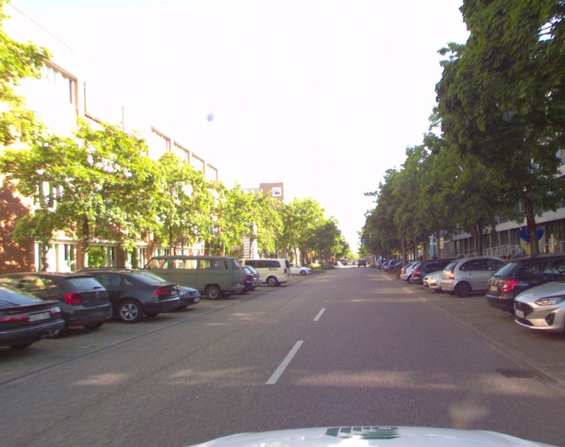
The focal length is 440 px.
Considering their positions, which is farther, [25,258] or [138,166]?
[25,258]

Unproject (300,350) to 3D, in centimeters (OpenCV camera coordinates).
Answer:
(37, 216, 756)

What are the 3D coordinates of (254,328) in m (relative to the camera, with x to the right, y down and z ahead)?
(-0.58, 2.44, 10.46)

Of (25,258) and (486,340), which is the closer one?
(486,340)

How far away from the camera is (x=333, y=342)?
8.13 metres

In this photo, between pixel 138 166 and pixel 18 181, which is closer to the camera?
pixel 138 166

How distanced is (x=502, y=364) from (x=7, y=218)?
2527cm

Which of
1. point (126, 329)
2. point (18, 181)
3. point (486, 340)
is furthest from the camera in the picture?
point (18, 181)

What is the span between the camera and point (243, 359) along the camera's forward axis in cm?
717

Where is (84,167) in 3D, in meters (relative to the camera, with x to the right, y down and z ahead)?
(-8.26, -2.32, 21.08)

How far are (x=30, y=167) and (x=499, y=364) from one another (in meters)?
20.3

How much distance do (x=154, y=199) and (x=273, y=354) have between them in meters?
17.8

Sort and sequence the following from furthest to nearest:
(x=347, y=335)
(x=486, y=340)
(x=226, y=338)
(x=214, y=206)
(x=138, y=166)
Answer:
1. (x=214, y=206)
2. (x=138, y=166)
3. (x=226, y=338)
4. (x=347, y=335)
5. (x=486, y=340)

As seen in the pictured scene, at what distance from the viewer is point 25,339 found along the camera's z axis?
8.33 meters

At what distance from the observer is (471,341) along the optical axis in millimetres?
7604

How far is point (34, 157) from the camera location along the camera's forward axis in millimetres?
20536

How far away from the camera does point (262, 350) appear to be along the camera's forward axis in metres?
7.80

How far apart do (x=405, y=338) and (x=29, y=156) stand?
18.2 metres

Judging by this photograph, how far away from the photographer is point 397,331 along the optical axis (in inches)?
360

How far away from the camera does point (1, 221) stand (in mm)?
24511

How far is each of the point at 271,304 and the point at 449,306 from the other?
21.5 feet

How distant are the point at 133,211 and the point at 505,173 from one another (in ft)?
65.5

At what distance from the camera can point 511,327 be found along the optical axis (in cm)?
856
